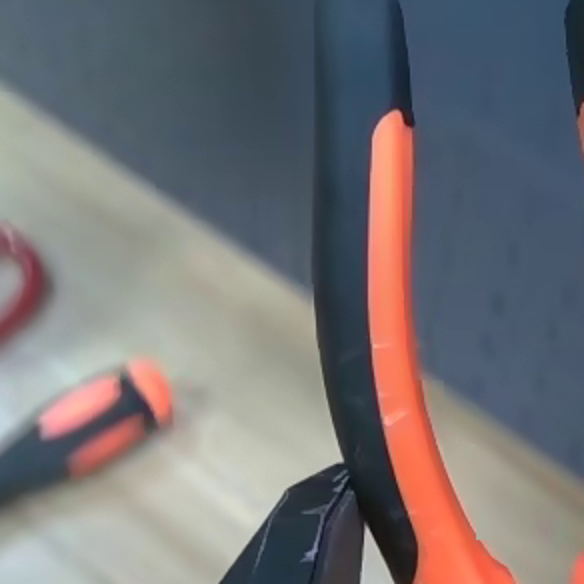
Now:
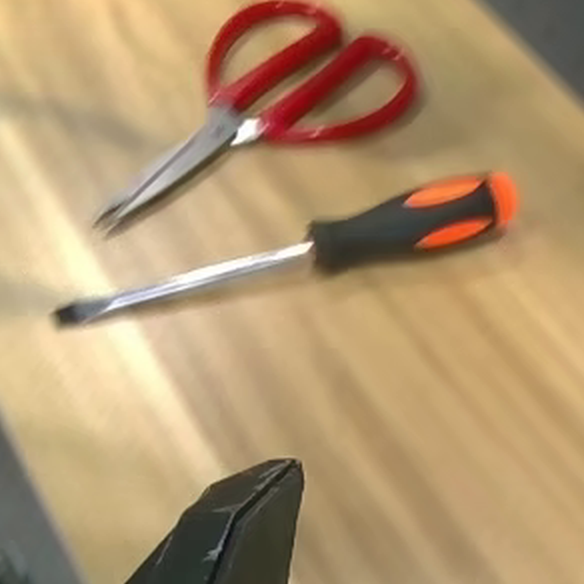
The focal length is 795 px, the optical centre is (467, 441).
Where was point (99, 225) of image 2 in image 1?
out of view
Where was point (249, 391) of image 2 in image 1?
out of view
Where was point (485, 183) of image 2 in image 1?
[125, 379]
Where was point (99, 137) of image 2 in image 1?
out of view
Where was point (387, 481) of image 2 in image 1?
out of view
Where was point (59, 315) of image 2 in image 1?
out of view
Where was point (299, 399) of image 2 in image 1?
out of view
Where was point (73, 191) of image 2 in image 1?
out of view
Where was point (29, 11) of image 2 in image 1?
out of view
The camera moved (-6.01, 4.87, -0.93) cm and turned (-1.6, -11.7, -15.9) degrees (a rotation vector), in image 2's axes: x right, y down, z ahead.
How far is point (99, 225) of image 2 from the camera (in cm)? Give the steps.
In image 1: out of view, so can't triangulate
Depth by eye ≈ 30.9 cm
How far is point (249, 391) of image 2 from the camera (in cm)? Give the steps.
In image 1: out of view, so can't triangulate
Depth by eye ≈ 28.2 cm
